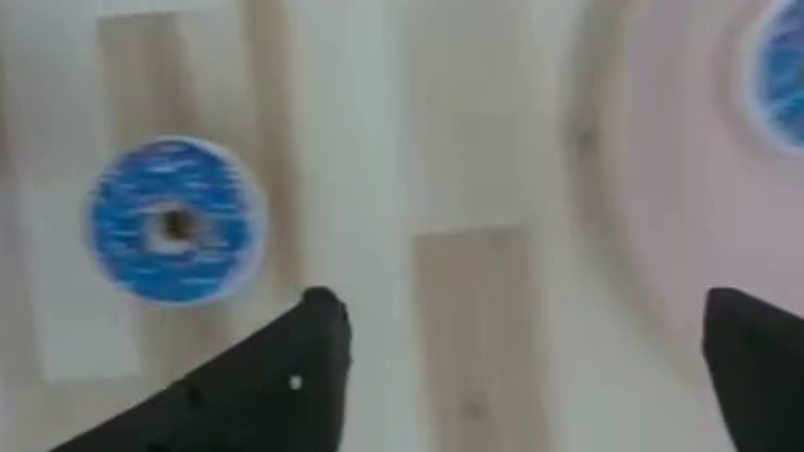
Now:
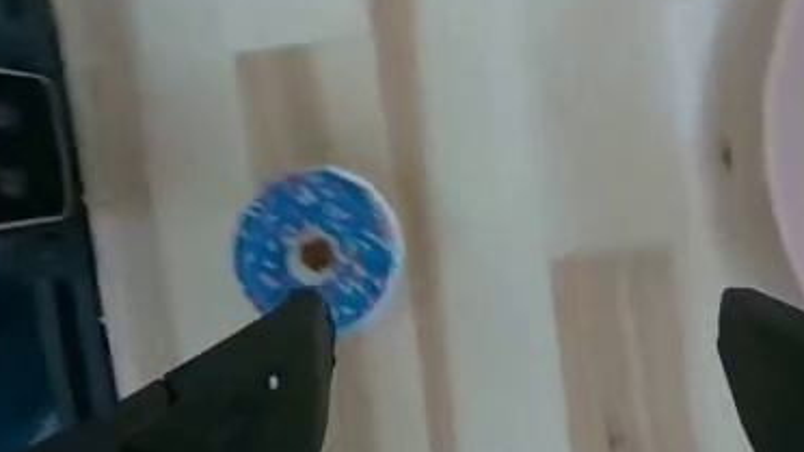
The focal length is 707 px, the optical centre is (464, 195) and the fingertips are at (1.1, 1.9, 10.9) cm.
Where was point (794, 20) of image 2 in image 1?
[646, 8]
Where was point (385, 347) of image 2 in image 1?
[242, 318]
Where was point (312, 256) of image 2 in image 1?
[172, 226]
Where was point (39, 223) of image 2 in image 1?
out of view
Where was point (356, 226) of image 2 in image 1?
[215, 197]
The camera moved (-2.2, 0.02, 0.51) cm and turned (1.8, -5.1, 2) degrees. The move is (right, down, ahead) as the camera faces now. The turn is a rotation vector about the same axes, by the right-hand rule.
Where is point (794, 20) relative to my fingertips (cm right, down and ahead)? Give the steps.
Match in image 1: (646, 8)
Lens distortion: small
Corrected for the turn = (646, 8) rotated by (-1.8, 5.1, -2) degrees = (707, 19)
Disparity in x = 707 - 794 = -87 px
Pixels from centre = 707 - 464 = 243 px
Depth = (focal length * move right - pixels from centre * move ahead) / disparity = (707 * (-2.2) - 243 * 0.51) / (-87) = (-1555.4 - 123.93) / (-87) = -1679.33 / (-87) = 19.3 cm
Right of the camera = (x - centre x) * depth / focal length = (794 - 464) * 19.3 / 707 = 9.0 cm
Down from the camera = (y - centre y) * depth / focal length = (20 - 195) * 19.3 / 707 = -4.8 cm
From the fingertips = (right, down, depth) - fingertips = (9.0, -4.8, 19.3) - (1.1, 1.9, 10.9) = (7.9, -6.7, 8.4) cm
Between the fingers? no
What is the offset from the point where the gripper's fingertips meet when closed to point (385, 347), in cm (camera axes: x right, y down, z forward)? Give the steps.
Match in image 1: (242, 318)
Lens distortion: small
Corrected for the turn = (242, 318) rotated by (-1.8, 5.1, -2) degrees = (313, 344)
Disparity in x = 313 - 385 = -72 px
Pixels from centre = 313 - 464 = -151 px
Depth = (focal length * move right - pixels from centre * move ahead) / disparity = (707 * (-2.2) - (-151) * 0.51) / (-72) = (-1555.4 - (-77.01)) / (-72) = -1478.39 / (-72) = 20.5 cm
Right of the camera = (x - centre x) * depth / focal length = (385 - 464) * 20.5 / 707 = -2.3 cm
Down from the camera = (y - centre y) * depth / focal length = (347 - 195) * 20.5 / 707 = 4.4 cm
From the fingertips = (right, down, depth) - fingertips = (-2.3, 4.4, 20.5) - (1.1, 1.9, 10.9) = (-3.4, 2.5, 9.6) cm
Between the fingers? no
